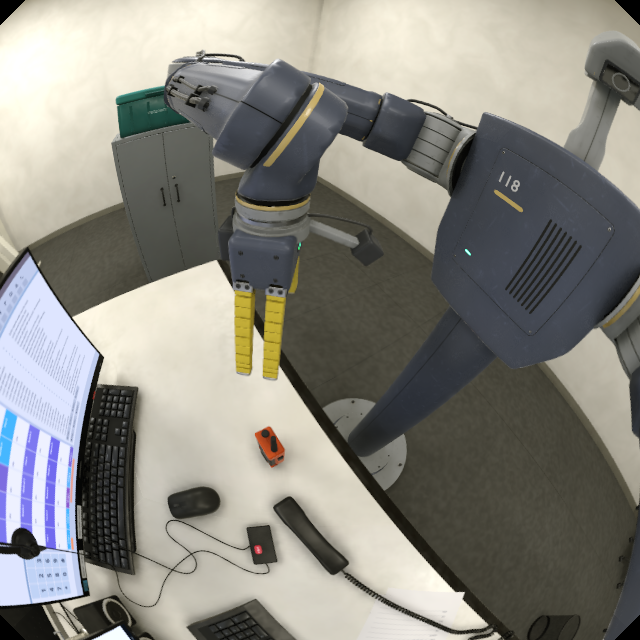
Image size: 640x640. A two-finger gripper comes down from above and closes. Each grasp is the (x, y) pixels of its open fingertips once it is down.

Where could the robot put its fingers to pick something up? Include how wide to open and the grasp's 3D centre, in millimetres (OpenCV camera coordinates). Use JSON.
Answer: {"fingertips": [[188, 484], [199, 521]], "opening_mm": 82, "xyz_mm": [-257, 372, 399]}

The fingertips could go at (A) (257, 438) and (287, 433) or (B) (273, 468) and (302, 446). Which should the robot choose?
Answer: A

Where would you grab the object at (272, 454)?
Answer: [[255, 445], [284, 429]]

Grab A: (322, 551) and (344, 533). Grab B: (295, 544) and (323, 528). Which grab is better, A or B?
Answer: B

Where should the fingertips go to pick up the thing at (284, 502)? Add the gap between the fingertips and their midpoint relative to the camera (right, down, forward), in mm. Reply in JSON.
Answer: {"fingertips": [[297, 544], [322, 528]], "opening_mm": 61, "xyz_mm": [-20, 429, 395]}

